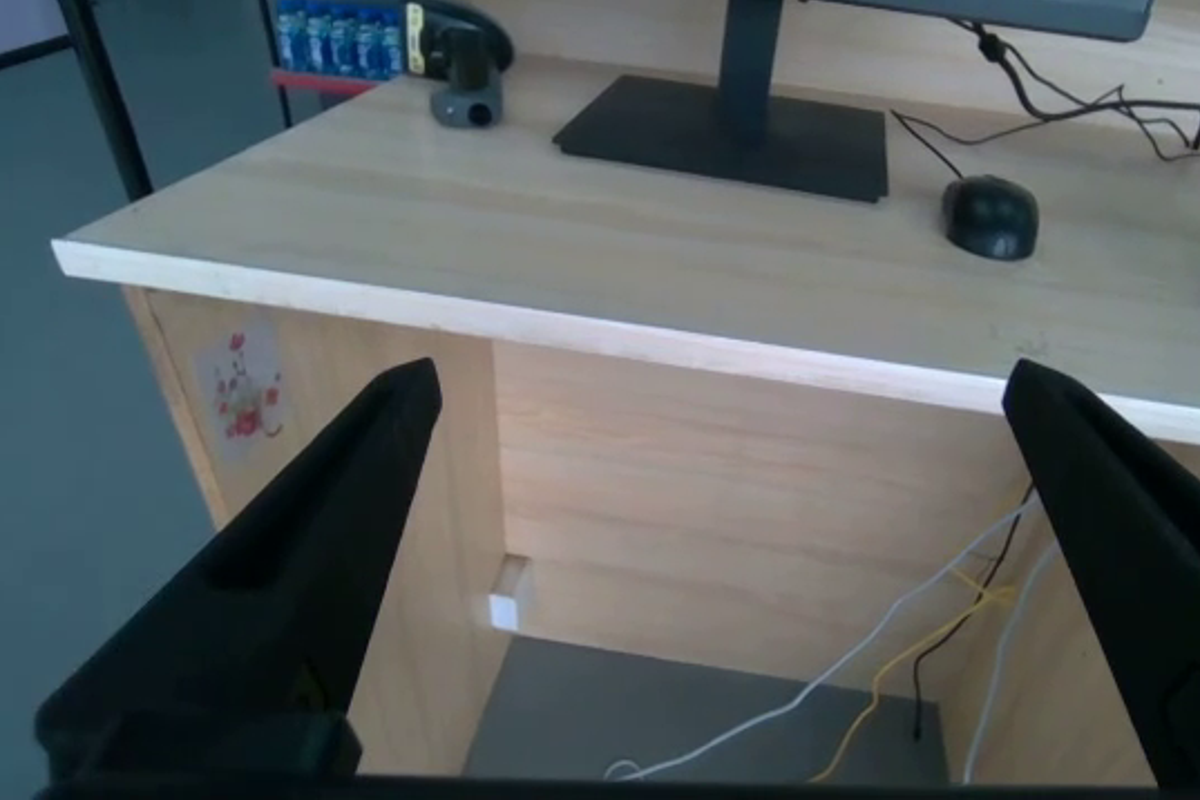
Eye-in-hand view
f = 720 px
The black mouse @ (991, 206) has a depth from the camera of 42.3 cm.
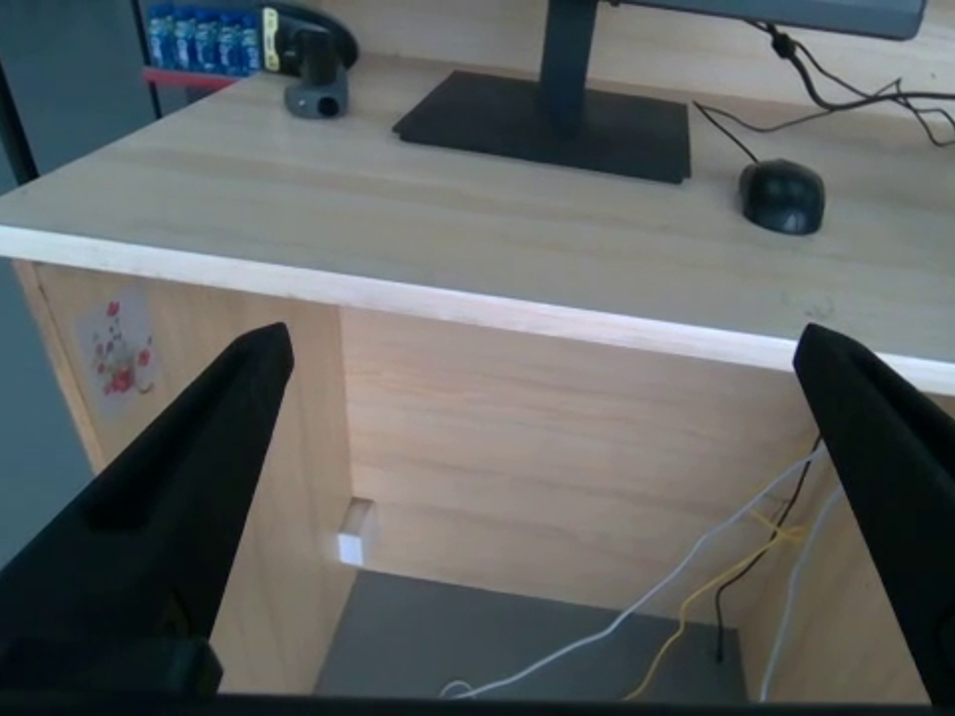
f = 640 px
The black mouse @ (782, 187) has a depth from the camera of 42.3 cm.
